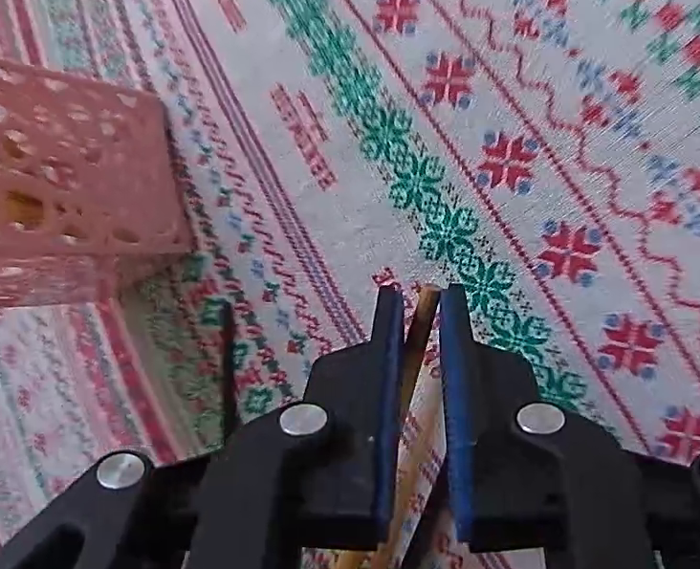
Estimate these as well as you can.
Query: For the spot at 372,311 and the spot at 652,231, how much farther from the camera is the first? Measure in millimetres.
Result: 48 mm.
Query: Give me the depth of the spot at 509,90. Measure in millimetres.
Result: 147 mm.
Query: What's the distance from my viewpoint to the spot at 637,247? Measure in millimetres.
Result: 132 mm.
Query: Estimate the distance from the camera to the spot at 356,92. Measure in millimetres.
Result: 174 mm.
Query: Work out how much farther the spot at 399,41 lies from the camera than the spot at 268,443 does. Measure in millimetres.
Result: 83 mm.
